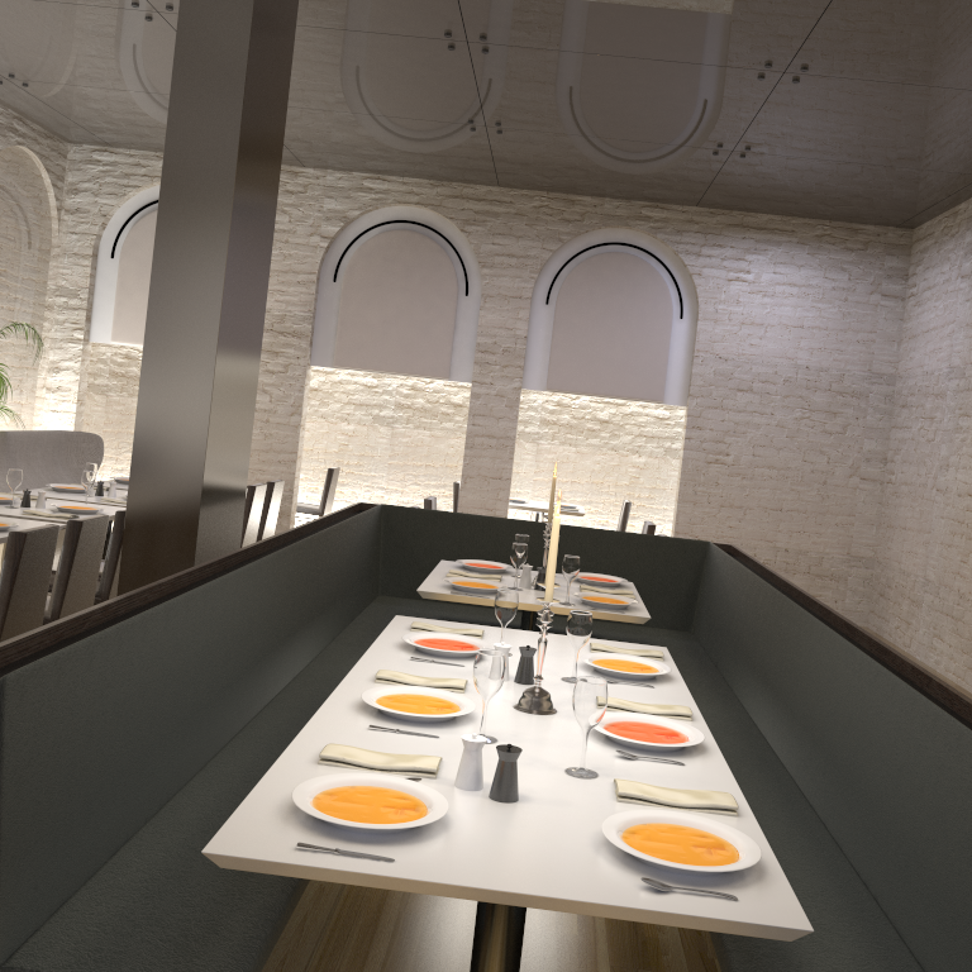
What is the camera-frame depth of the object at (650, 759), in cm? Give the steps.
Opposite edges: (616, 754), (684, 765)
True size parallel to the image plane ≈ 17.8 cm
Apparent size = √((684 - 616)² + (765 - 754)²) = 69 px
Focal length ≈ 1120 px
Depth = focal length · true size / apparent size = 1120 · 17.8 / 69 = 288.9 cm
